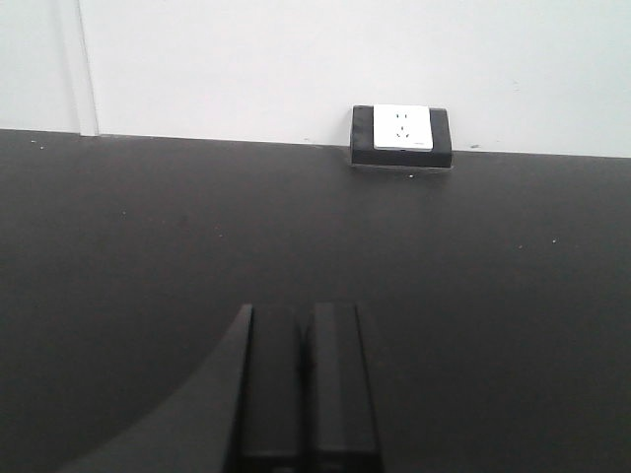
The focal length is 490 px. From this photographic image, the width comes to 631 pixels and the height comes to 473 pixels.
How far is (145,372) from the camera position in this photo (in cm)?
33.4

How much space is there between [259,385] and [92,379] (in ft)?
0.93

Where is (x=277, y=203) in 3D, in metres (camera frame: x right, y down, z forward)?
(-0.031, -0.015, 0.589)

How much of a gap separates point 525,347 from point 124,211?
0.43 metres

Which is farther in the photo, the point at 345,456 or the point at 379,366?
the point at 379,366

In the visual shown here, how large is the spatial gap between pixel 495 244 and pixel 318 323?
0.46 meters

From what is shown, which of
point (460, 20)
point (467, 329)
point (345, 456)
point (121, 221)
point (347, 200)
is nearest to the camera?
point (345, 456)

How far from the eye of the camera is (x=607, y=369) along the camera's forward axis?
35.2 centimetres

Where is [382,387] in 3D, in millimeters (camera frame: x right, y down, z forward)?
(14, 31, 89)

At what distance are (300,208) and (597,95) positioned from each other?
0.51m

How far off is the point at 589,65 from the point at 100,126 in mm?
765

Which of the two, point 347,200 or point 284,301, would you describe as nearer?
point 284,301

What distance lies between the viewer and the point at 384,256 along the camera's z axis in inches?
19.05

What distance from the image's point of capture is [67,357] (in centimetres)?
34.5

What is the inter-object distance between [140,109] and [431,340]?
0.61 metres

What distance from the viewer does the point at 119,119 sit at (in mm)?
798

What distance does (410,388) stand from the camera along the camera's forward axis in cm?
33.1

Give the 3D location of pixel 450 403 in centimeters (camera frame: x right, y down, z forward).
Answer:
(9.6, 12.2, 31.8)

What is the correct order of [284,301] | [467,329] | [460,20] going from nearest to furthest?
[467,329] < [284,301] < [460,20]

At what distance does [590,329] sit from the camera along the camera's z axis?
0.39m

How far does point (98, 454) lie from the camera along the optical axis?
0.07 meters

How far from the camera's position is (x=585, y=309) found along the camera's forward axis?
1.366ft
